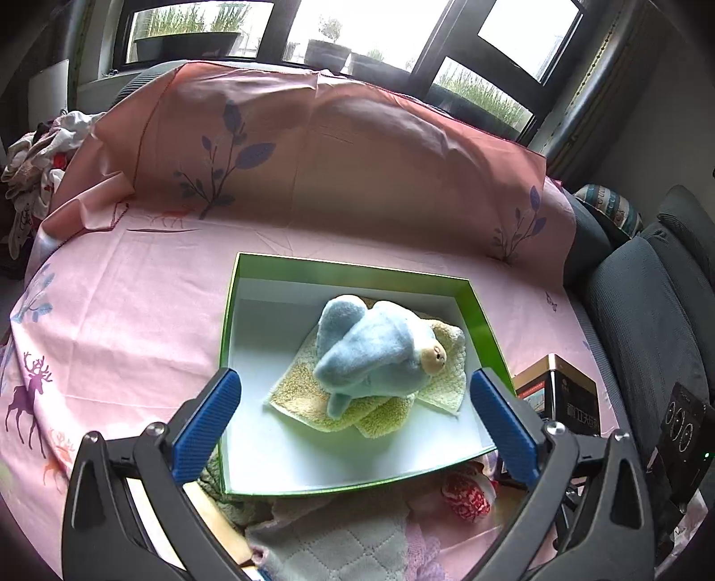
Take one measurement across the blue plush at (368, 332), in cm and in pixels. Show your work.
Actual size ≈ 7.8 cm
Opposite edges: (358, 298), (389, 396)
Size in the image = sqrt((389 - 358)^2 + (396 - 298)^2) = 103 px
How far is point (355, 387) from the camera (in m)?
0.193
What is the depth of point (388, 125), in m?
0.380
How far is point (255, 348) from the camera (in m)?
0.252
